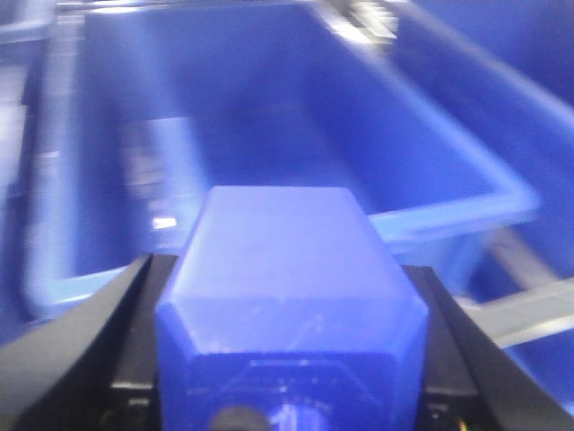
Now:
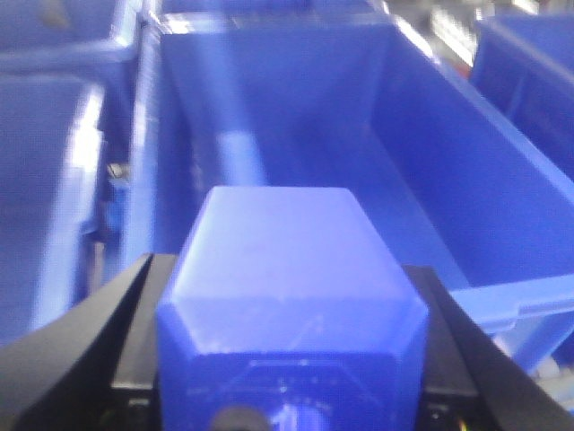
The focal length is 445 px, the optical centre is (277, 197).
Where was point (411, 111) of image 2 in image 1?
[329, 87]
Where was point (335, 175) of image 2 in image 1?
[264, 150]
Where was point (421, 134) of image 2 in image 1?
[337, 107]
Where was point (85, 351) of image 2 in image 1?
on the gripper
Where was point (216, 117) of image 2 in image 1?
[147, 99]
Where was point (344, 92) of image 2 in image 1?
[271, 73]
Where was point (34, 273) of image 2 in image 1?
out of view
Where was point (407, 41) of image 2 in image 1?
[322, 22]
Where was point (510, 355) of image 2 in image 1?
hidden
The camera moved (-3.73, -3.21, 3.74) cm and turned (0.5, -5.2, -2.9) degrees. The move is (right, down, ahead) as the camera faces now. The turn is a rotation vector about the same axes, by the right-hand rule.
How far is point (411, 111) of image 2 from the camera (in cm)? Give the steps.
In image 1: (329, 87)
Lens distortion: small
Corrected for the turn = (329, 87) rotated by (-0.5, 5.2, 2.9) degrees = (376, 93)
Shift in x = 376 - 411 = -35 px
Pixels from centre = 376 - 277 = 99 px
Depth = (focal length * move right - pixels from centre * move ahead) / shift = (445 * (-3.73) - 99 * 3.74) / (-35) = (-1659.85 - 370.26) / (-35) = -2030.11 / (-35) = 58.0 cm
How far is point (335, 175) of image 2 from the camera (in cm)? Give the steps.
In image 1: (264, 150)
Lens distortion: small
Corrected for the turn = (264, 150) rotated by (-0.5, 5.2, 2.9) degrees = (307, 154)
Shift in x = 307 - 335 = -28 px
Pixels from centre = 307 - 277 = 30 px
Depth = (focal length * move right - pixels from centre * move ahead) / shift = (445 * (-3.73) - 30 * 3.74) / (-28) = (-1659.85 - 112.2) / (-28) = -1772.05 / (-28) = 63.3 cm
